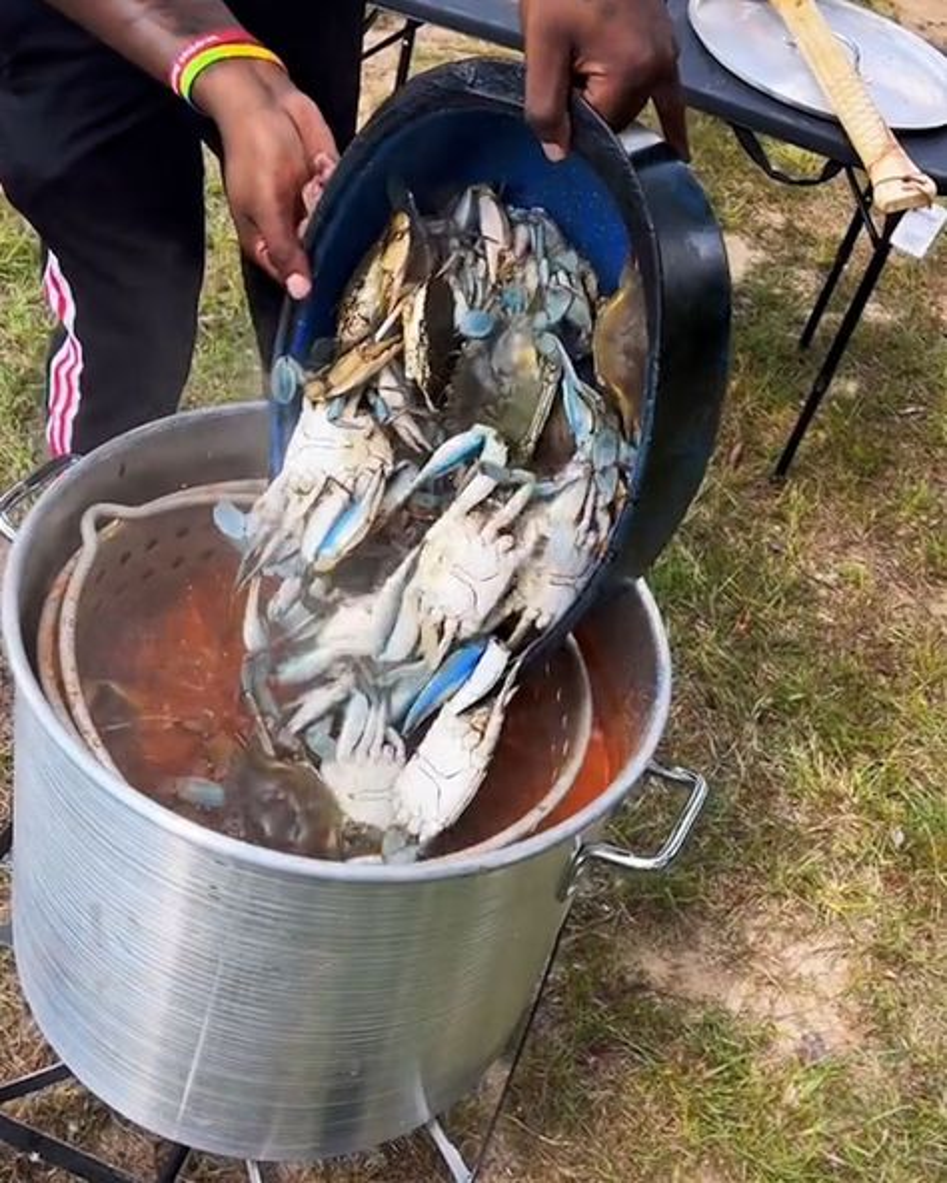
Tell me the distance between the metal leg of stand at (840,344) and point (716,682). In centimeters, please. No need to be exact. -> roughly 45 centimeters
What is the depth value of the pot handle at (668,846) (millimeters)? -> It's 1670 millimeters away.
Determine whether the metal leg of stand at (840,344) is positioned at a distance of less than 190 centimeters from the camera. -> Nope.
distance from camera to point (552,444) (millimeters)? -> About 1593 millimeters.
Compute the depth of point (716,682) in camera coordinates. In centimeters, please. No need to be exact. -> About 243 centimeters from the camera.
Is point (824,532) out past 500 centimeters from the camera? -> Nope.
